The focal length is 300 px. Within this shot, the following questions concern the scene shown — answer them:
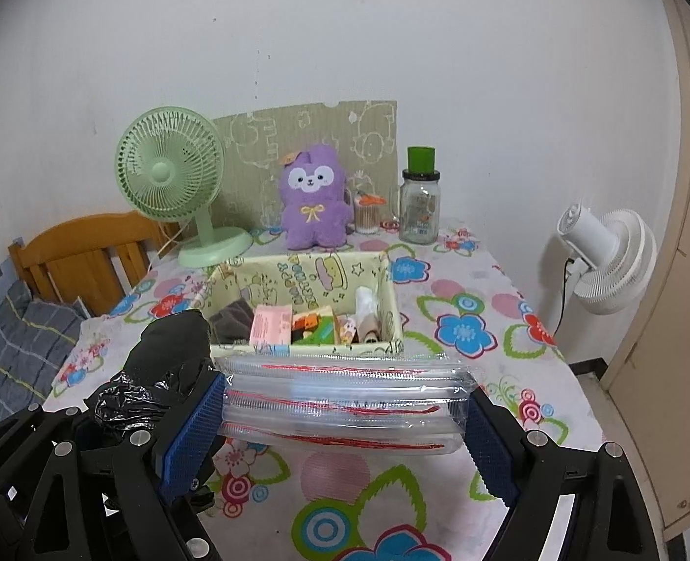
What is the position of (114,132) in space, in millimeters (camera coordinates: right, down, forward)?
(-605, -401, 552)

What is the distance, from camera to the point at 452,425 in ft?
0.296

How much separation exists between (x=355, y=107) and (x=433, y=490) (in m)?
0.663

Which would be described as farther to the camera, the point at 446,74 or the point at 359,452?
the point at 446,74

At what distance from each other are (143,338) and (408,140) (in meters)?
0.638

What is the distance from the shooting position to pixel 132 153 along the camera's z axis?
0.394m

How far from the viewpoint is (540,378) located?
0.276 m

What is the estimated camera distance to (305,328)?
11.60 inches

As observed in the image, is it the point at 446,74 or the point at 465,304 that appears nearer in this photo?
the point at 465,304

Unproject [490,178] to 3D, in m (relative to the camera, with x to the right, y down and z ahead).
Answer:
(0.352, -0.249, 0.643)

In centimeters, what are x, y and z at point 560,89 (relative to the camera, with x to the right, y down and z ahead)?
(54.4, -48.9, 50.0)

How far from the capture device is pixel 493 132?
0.584 m

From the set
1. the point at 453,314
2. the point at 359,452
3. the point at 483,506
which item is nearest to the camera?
the point at 359,452

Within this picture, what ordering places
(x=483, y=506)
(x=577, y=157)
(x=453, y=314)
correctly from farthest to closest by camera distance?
(x=577, y=157)
(x=453, y=314)
(x=483, y=506)

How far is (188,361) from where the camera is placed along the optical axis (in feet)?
0.403

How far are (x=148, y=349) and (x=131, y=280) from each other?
2.763ft

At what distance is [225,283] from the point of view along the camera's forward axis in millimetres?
334

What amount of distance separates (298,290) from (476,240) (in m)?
0.418

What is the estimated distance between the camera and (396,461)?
8.69 inches

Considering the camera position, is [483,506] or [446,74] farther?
[446,74]

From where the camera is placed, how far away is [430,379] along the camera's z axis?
0.096 meters

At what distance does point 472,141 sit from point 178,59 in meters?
0.718

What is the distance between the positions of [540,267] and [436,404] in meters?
0.866
